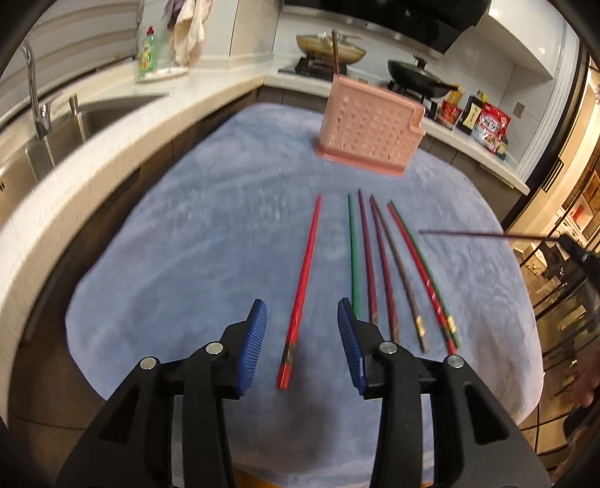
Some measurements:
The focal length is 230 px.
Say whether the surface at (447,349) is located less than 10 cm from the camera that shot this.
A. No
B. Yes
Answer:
A
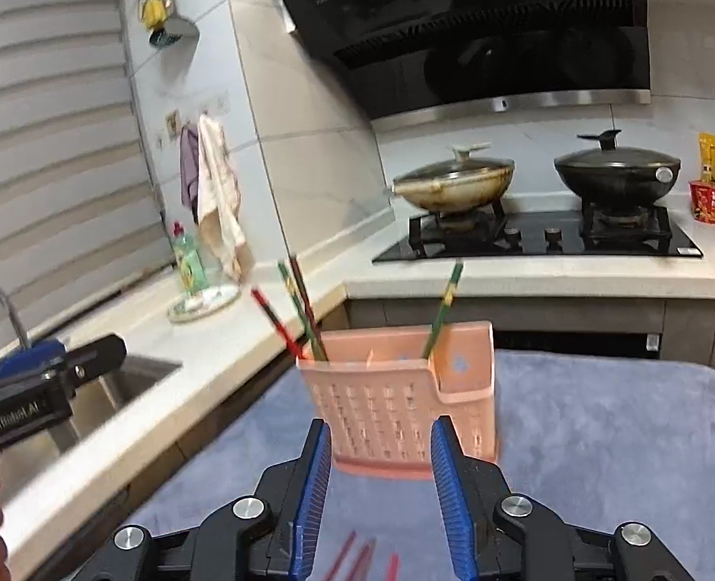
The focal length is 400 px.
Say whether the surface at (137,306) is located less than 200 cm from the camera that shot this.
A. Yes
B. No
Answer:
A
